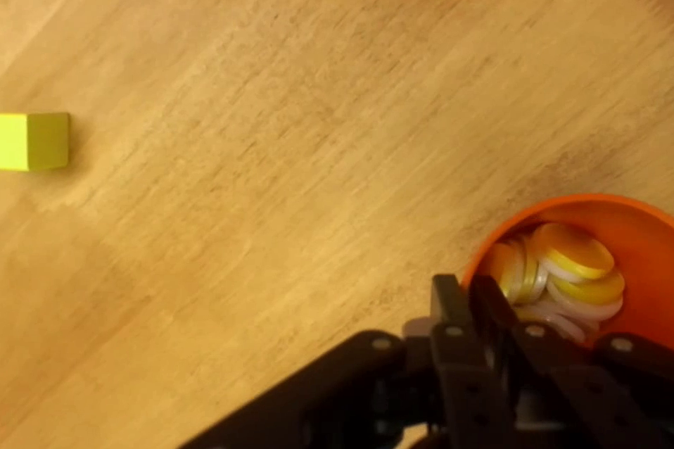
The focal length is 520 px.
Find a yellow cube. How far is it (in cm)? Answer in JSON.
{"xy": [20, 140], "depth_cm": 26.1}
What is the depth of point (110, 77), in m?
0.278
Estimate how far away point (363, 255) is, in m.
0.259
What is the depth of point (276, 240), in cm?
26.8
